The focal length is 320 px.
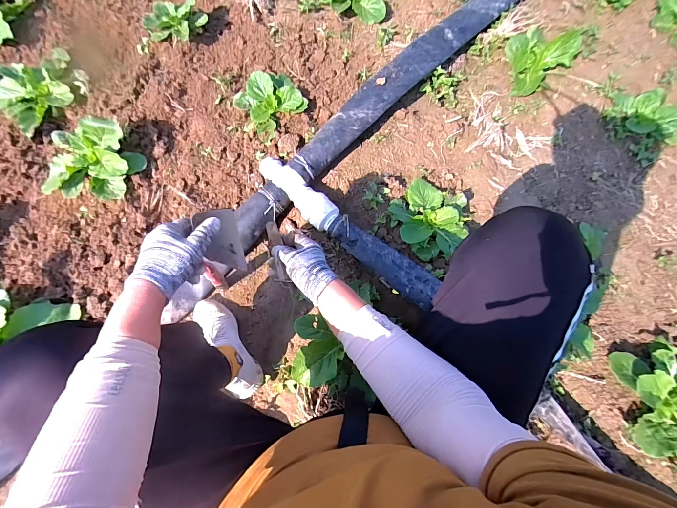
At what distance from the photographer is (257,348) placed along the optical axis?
2.501ft

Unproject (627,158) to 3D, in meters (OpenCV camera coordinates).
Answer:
(0.912, -0.301, 1.004)

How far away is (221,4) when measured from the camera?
1190 millimetres

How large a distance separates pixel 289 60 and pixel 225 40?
9.33 inches

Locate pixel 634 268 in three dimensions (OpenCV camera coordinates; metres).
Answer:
(0.783, 0.039, 0.842)

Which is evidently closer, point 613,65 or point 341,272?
point 341,272

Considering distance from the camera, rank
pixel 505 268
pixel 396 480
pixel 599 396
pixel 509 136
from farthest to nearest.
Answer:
pixel 509 136, pixel 599 396, pixel 505 268, pixel 396 480

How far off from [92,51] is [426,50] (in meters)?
1.15

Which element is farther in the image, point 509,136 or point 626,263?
point 509,136

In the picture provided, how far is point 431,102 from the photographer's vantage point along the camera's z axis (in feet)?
3.39

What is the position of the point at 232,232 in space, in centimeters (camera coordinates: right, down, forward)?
(-16.1, -3.3, 48.6)

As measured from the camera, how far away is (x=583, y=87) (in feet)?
3.64

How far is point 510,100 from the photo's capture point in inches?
41.71

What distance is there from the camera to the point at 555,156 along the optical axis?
990 millimetres

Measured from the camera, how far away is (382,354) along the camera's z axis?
404 millimetres

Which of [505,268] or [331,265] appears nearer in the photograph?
[505,268]

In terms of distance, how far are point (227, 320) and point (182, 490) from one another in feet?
1.39

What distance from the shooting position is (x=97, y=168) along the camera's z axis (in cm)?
88.1

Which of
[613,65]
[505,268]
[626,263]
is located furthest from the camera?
[613,65]

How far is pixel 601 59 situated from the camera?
1.20 metres

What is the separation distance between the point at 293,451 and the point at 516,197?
2.862 ft

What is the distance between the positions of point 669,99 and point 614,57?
24.8 centimetres

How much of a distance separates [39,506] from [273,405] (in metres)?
0.52
